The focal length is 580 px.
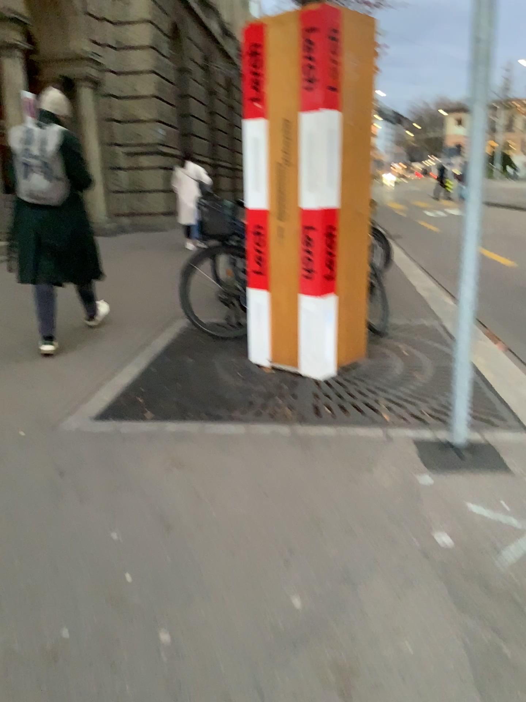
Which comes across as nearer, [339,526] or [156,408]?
[339,526]

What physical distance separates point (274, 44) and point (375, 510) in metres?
2.55

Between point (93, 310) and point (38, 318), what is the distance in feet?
1.87

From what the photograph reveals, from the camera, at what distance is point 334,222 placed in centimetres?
326

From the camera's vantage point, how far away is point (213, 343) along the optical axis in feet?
14.1

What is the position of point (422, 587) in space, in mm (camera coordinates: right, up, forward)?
(463, -704, 1682)

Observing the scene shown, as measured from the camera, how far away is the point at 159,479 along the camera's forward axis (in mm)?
2324

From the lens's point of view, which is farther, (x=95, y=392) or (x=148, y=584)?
(x=95, y=392)

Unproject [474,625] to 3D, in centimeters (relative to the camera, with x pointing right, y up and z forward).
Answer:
(56, -75, 154)

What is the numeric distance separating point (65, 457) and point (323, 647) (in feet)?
4.89

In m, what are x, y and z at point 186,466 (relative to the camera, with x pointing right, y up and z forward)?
(-0.32, -0.51, 2.43)

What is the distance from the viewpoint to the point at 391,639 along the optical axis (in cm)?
149

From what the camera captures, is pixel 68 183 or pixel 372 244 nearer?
pixel 68 183

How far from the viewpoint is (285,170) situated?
336 centimetres

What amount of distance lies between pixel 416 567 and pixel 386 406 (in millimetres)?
1352

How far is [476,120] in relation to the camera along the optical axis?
7.09 ft

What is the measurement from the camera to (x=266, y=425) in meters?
2.84

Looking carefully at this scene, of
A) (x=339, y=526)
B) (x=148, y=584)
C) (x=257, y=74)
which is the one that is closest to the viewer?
(x=148, y=584)

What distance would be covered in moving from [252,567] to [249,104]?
264cm

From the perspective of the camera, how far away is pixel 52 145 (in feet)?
12.5

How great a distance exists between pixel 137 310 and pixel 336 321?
216 cm

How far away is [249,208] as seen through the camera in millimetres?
3598

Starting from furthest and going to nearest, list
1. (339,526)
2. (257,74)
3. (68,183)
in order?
1. (68,183)
2. (257,74)
3. (339,526)
